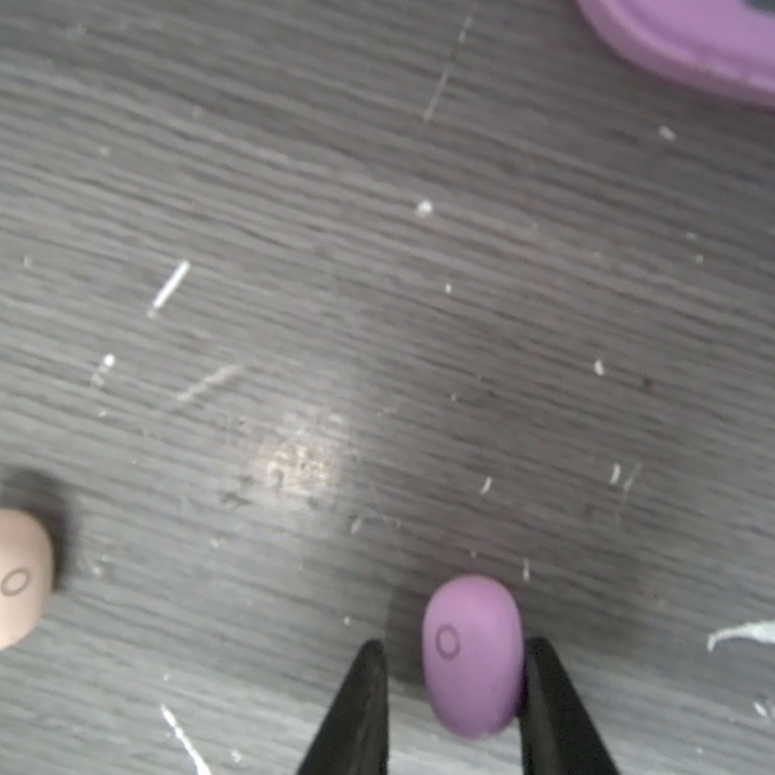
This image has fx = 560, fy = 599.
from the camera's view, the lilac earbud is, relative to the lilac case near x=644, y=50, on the left.
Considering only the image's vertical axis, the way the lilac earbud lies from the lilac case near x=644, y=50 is down.
